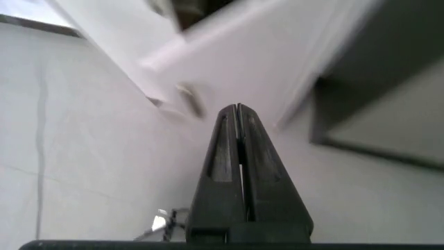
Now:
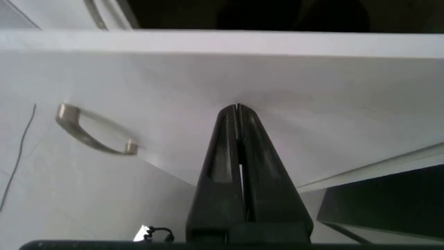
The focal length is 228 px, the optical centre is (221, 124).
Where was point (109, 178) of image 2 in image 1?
[129, 154]
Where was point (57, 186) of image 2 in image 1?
[84, 173]
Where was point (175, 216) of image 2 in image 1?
[194, 170]
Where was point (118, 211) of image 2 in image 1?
[144, 179]
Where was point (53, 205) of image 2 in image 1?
[84, 189]
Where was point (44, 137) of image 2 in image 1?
[58, 135]
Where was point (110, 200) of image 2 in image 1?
[134, 172]
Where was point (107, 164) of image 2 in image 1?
[124, 144]
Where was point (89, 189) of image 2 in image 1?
[113, 168]
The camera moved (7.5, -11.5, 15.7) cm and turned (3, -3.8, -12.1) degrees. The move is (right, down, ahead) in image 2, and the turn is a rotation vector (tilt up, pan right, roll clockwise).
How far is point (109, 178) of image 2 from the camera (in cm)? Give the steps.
Match in image 1: (129, 154)
Lens distortion: small
With the camera's turn undone = (129, 154) rotated by (-3, 3.8, 12.1) degrees = (140, 147)
Shift in x = 140 - 109 = 31 px
Pixels from centre = 140 - 221 = -81 px
Depth = (focal length * move right - pixels from centre * move ahead) / shift = (228 * 7.5 - (-81) * 15.7) / 31 = (1710 - (-1271.7)) / 31 = 2981.7 / 31 = 96.2 cm
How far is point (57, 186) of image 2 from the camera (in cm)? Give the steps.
Match in image 1: (84, 173)
Lens distortion: small
With the camera's turn undone = (84, 173) rotated by (-3, 3.8, 12.1) degrees = (94, 156)
Shift in x = 94 - 57 = 37 px
Pixels from centre = 94 - 221 = -127 px
Depth = (focal length * move right - pixels from centre * move ahead) / shift = (228 * 7.5 - (-127) * 15.7) / 37 = (1710 - (-1993.9)) / 37 = 3703.9 / 37 = 100.1 cm
